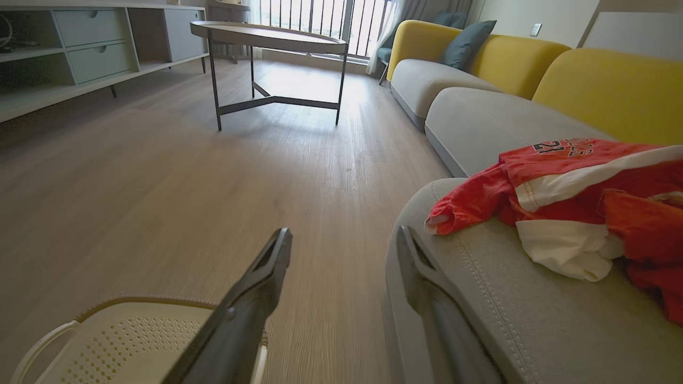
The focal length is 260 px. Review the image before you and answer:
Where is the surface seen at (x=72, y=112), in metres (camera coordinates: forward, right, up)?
(1.379, -1.454, 0.431)

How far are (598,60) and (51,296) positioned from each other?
2.061 m

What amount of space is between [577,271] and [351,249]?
0.564m

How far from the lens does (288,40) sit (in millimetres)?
1147

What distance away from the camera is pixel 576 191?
0.272m

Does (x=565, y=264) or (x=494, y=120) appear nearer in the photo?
(x=565, y=264)

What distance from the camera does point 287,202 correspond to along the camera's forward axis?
3.088ft

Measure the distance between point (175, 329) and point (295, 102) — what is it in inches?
56.77

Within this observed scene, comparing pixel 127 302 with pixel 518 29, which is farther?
pixel 518 29

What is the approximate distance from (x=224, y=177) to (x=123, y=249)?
1.357 feet

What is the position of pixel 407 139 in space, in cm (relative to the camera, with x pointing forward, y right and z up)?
(161.3, 40.5, 31.5)

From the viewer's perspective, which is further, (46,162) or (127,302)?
(46,162)

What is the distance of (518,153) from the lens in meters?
0.344

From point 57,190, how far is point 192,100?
3.519 feet

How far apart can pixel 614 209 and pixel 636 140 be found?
107.4 centimetres

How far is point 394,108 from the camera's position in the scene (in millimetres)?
2185

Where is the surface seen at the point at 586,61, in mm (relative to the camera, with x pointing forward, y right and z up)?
(1193, 1152, 609)

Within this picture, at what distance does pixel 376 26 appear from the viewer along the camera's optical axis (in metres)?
3.457

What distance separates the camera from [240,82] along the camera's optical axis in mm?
2260

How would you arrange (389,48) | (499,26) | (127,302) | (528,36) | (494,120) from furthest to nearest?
(389,48)
(499,26)
(528,36)
(494,120)
(127,302)

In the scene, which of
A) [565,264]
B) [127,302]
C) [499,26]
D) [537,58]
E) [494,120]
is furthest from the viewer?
[499,26]

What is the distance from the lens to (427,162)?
137.4 cm

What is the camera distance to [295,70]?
9.766ft
